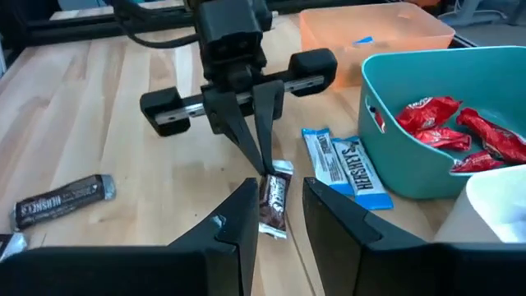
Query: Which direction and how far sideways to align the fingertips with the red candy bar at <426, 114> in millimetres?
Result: Right by 176 millimetres
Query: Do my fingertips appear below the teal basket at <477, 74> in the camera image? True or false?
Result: True
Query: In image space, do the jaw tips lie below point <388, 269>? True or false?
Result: False
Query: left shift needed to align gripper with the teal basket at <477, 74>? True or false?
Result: False
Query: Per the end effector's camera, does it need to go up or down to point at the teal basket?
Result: Up
